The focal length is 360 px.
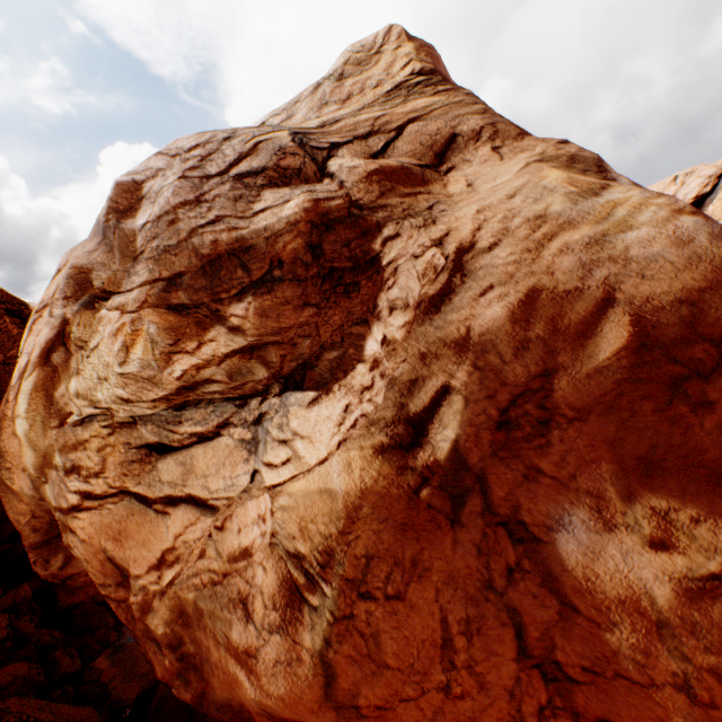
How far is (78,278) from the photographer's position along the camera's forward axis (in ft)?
41.7

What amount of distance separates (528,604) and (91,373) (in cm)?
1300

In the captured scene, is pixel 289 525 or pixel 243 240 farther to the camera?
pixel 243 240

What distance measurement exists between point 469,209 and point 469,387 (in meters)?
5.02

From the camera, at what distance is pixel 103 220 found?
44.5 feet

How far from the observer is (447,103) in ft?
44.8

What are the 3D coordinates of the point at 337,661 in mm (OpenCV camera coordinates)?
(-424, 5517, 6625)

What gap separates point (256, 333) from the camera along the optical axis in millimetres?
10000

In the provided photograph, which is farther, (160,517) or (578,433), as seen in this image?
(160,517)

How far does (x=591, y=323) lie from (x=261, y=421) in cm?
758

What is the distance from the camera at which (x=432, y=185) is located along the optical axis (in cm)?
1136

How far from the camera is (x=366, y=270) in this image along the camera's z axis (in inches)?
377

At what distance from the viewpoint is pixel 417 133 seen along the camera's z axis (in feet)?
41.2

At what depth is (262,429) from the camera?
28.8 ft

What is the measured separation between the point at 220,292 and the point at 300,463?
5930 millimetres

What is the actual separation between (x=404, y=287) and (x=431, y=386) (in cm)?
249

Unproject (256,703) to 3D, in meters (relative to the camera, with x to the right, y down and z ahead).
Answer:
(-2.10, 6.90, 7.28)

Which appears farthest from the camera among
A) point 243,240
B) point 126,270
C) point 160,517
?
point 126,270

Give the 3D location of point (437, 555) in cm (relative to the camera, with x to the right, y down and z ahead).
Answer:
(146, 374, 693)

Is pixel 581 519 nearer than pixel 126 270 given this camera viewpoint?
Yes

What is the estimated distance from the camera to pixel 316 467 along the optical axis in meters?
7.60

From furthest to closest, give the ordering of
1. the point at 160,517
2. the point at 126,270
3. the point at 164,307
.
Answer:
1. the point at 126,270
2. the point at 164,307
3. the point at 160,517

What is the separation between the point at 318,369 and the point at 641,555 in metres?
7.70
